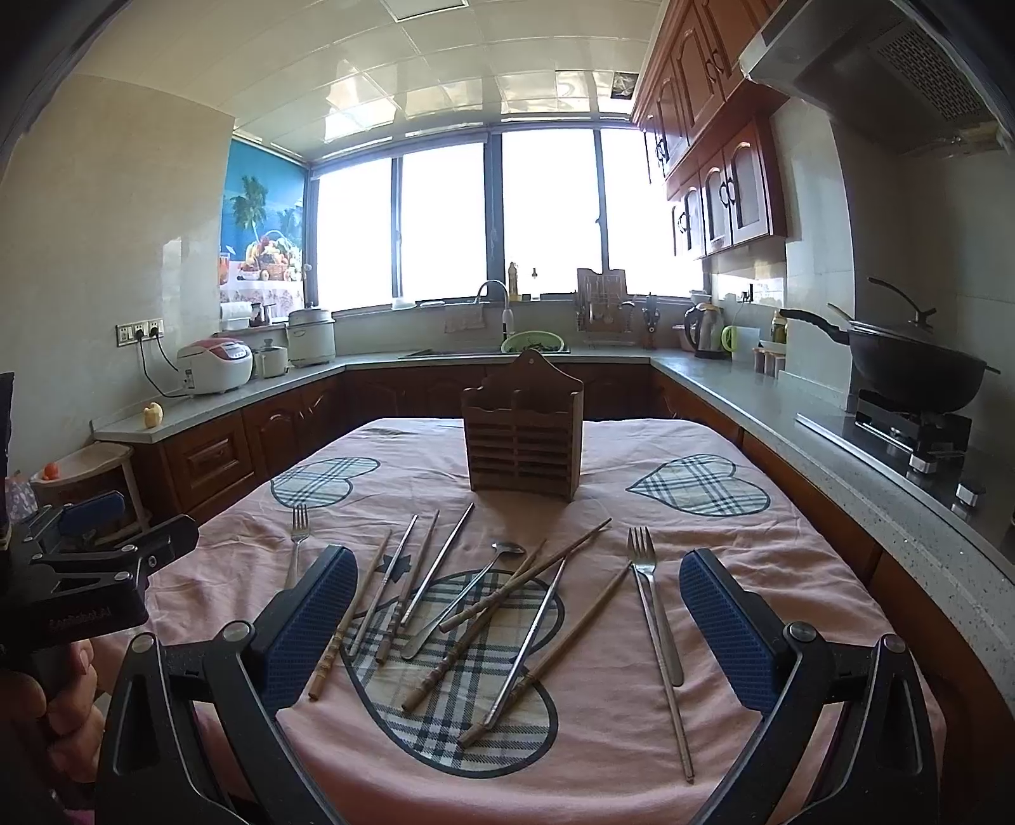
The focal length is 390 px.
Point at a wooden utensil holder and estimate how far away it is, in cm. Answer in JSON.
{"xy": [521, 438], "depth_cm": 45.8}
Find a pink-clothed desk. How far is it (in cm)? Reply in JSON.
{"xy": [793, 572], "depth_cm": 27.3}
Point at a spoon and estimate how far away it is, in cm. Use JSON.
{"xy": [507, 548], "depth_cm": 35.8}
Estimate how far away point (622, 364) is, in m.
1.481
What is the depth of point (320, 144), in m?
1.680
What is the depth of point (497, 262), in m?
1.984
